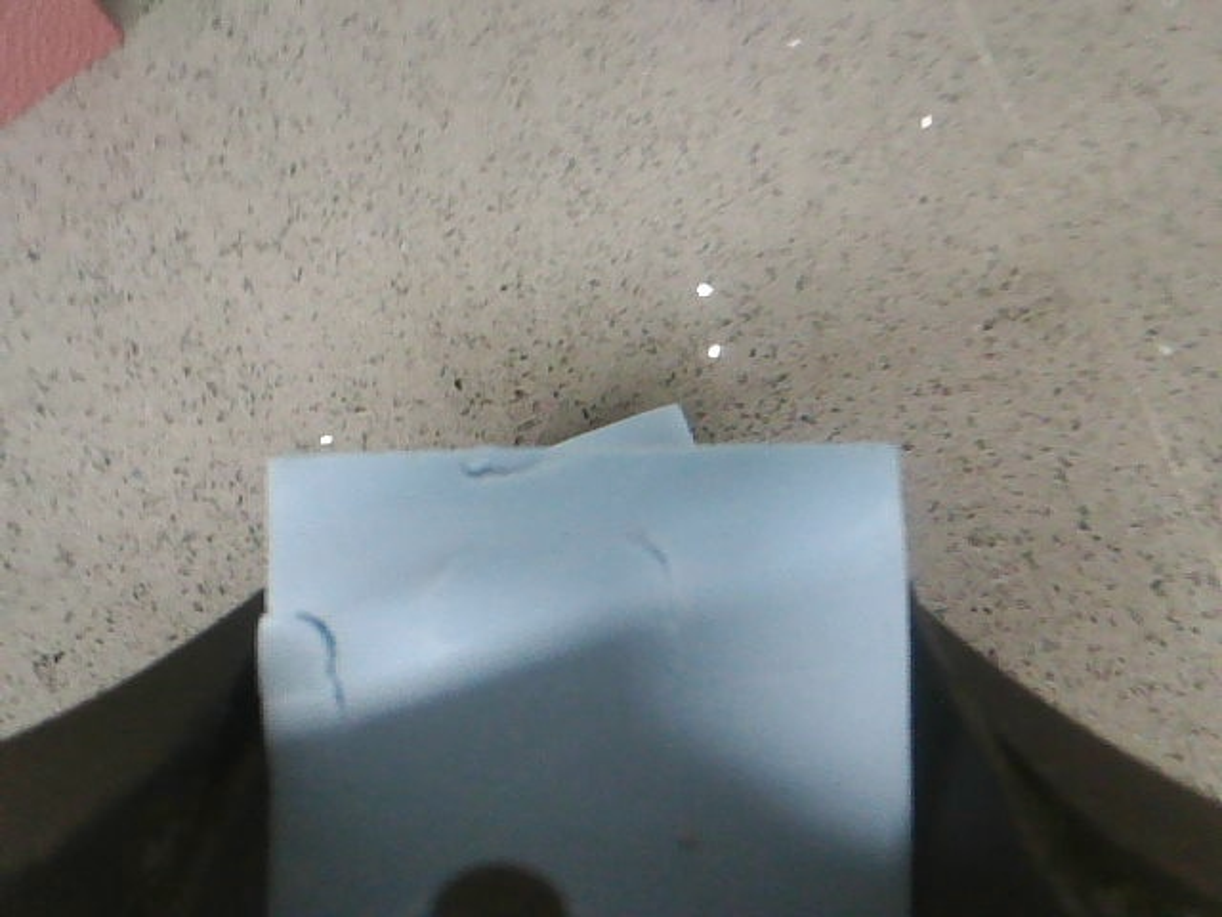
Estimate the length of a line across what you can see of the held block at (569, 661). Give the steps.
Actual span ≈ 6.1 cm
Edges: (258, 661), (909, 661)
Span in pixels = 909 - 258 = 651 px
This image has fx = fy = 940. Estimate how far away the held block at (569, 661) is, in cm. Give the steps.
Depth = focal length * actual span / span in pixels = 940 * 6.1 / 651 = 8.8 cm
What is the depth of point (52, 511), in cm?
23.0
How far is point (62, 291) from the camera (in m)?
0.244
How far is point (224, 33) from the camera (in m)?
0.263
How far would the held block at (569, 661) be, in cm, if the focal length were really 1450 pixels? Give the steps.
Depth = focal length * actual span / span in pixels = 1450 * 6.1 / 651 = 13.6 cm
